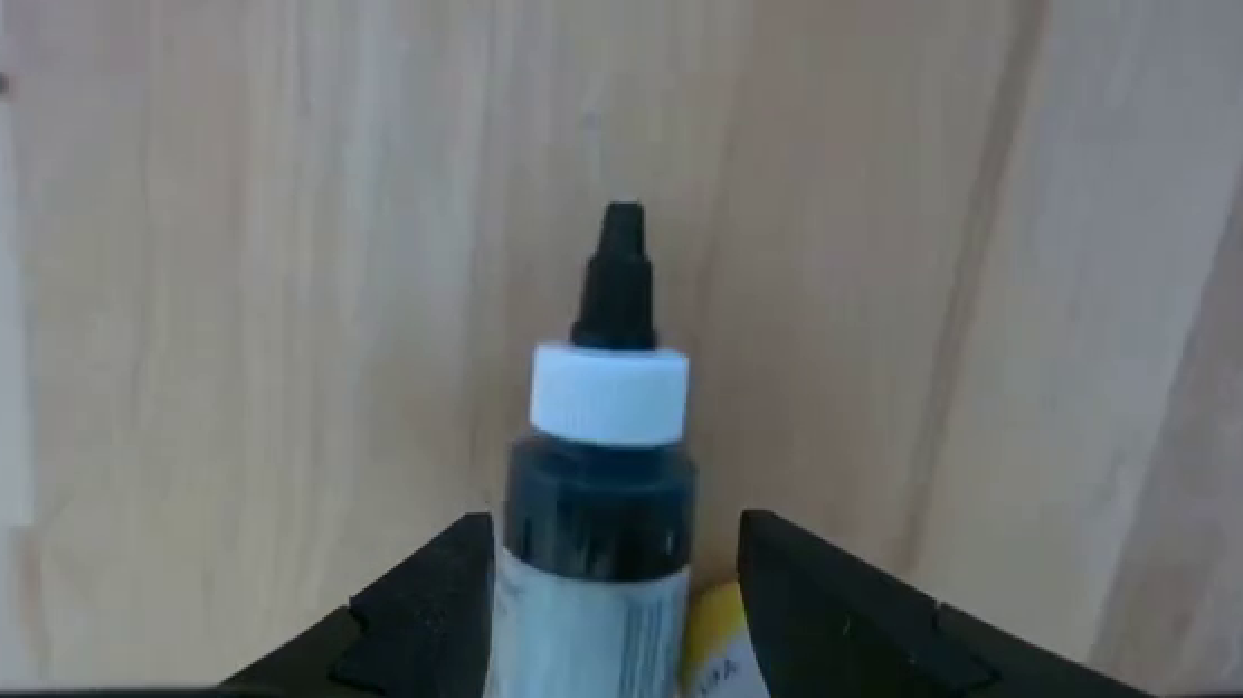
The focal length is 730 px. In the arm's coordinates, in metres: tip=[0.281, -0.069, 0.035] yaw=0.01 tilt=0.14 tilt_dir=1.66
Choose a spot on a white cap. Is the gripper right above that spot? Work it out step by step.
White cap: at (611, 392)
Going straight down, the gripper lands at: (607, 512)
Gap right in the picture ≈ 0.001 m
Gap up in the picture ≈ 0.020 m
Picture right, in the arm's axes = (cos(yaw), sin(yaw)) = (cos(0.01), sin(0.01)) = (1.000, 0.010)
Picture up, in the arm's axes = (-sin(yaw), cos(yaw)) = (-0.010, 1.000)
Move = gap right × picture right + gap up × picture up = 0.001 × (1.000, 0.010) + 0.020 × (-0.010, 1.000) = (0.001, 0.020) m
Goal = tip + move = (0.281, -0.069) + (0.001, 0.020) = (0.282, -0.049) m
Length of the move = √(0.001² + 0.020²) = 0.02002 m
Lined up (within 0.02 m)? 0.02002 ≥ 0.02, so no
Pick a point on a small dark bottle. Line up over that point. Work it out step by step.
Small dark bottle: at (591, 567)
Going straight down, the gripper lands at: (607, 512)
Gap right in the picture ≈ -0.002 m
Gap up in the picture ≈ -0.009 m
Picture right, in the arm's axes = (cos(yaw), sin(yaw)) = (cos(0.01), sin(0.01)) = (1.000, 0.010)
Picture up, in the arm's axes = (-sin(yaw), cos(yaw)) = (-0.010, 1.000)
Move = gap right × picture right + gap up × picture up = -0.002 × (1.000, 0.010) + (-0.009) × (-0.010, 1.000) = (-0.002, -0.009) m
Goal = tip + move = (0.281, -0.069) + (-0.002, -0.009) = (0.279, -0.078) m
Length of the move = √((-0.002)² + (-0.009)²) = 0.009 m
Lined up before the move (within 0.02 m)? 0.009 < 0.02, so yes
